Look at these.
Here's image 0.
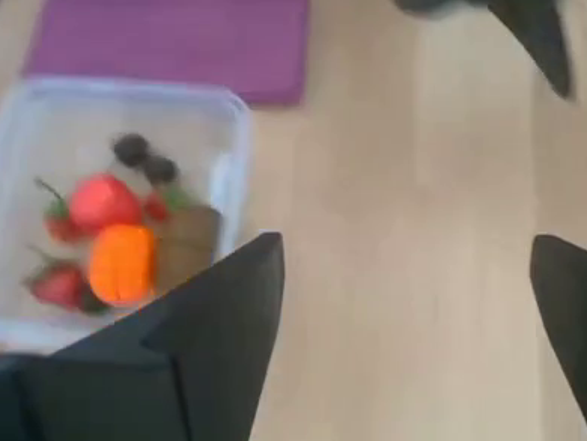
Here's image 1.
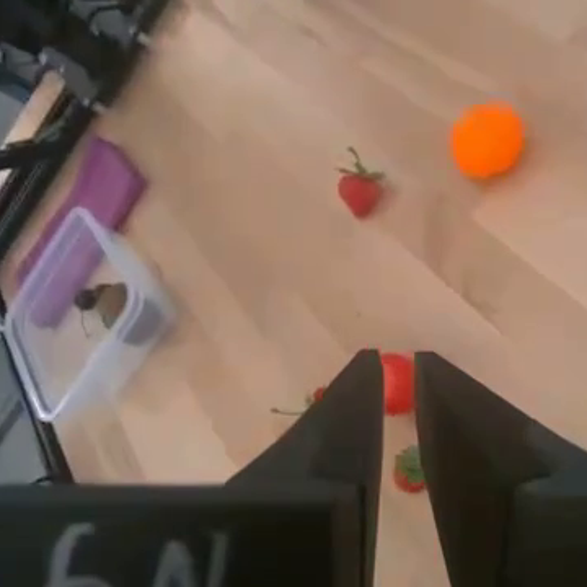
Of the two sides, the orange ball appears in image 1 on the right.
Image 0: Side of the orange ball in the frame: left.
